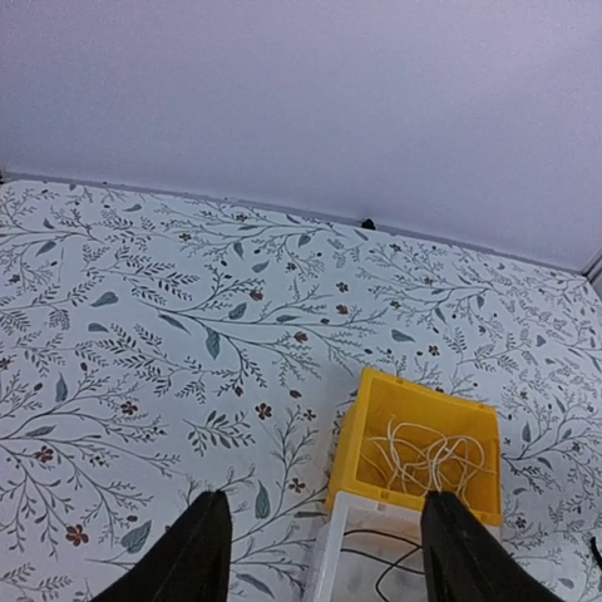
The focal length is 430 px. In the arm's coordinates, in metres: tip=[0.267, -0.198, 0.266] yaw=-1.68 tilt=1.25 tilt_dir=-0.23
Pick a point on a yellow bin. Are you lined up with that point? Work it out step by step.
Yellow bin: at (386, 395)
Spot straight below the gripper: (215, 588)
Offset right in the image ≈ 0.125 m
Offset up in the image ≈ 0.170 m
Image right, in the arm's axes = (cos(yaw), sin(yaw)) = (cos(-1.68), sin(-1.68)) = (-0.109, -0.994)
Image up, in the arm's axes = (-sin(yaw), cos(yaw)) = (0.994, -0.109)
Move = offset right × image right + offset up × image up = 0.125 × (-0.109, -0.994) + 0.170 × (0.994, -0.109) = (0.155, -0.143) m
Target = tip + move = (0.267, -0.198) + (0.155, -0.143) = (0.422, -0.341) m
Length of the move = √(0.155² + (-0.143)²) = 0.211 m
Lined up (within 0.02 m)? 0.211 ≥ 0.02, so no
